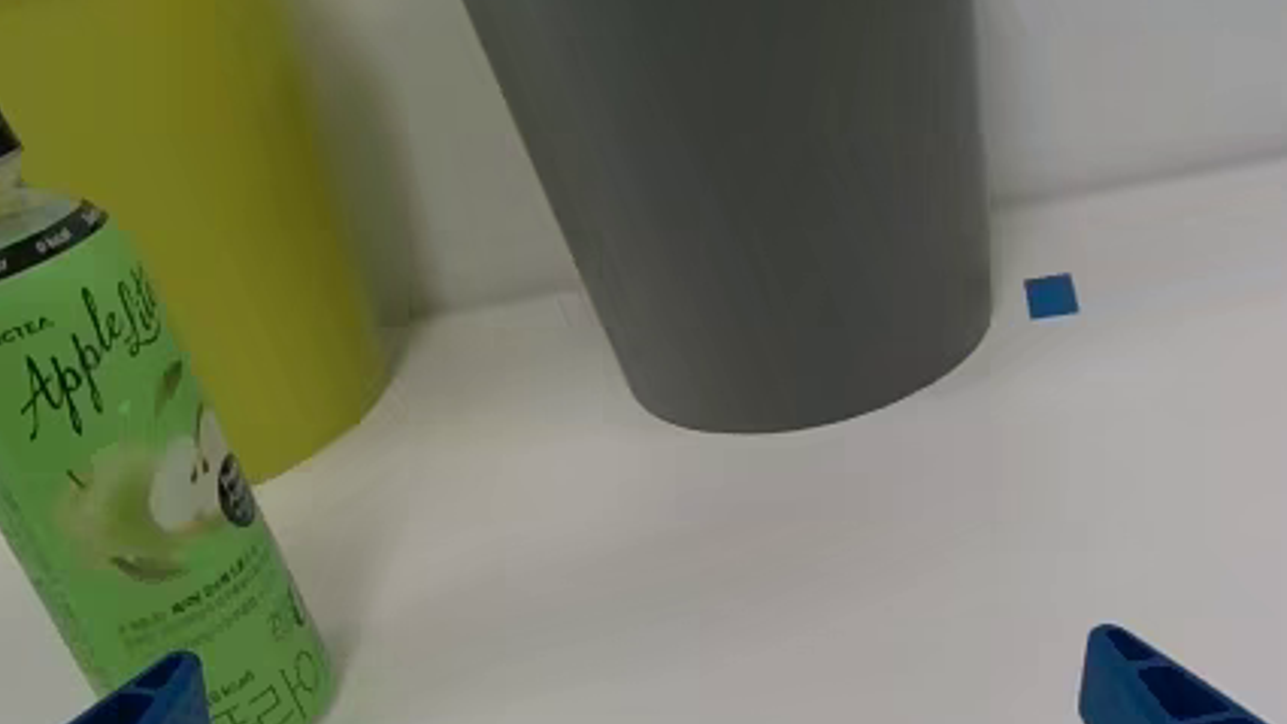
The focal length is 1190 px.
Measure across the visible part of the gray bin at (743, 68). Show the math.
Actual size ≈ 16.1 cm
Edges: (535, 160), (969, 36)
Apparent size = sqrt((969 - 535)^2 + (160 - 36)^2) = 451 px
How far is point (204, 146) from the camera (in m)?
0.48
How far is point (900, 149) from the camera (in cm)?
40.6
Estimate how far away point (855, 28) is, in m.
0.38
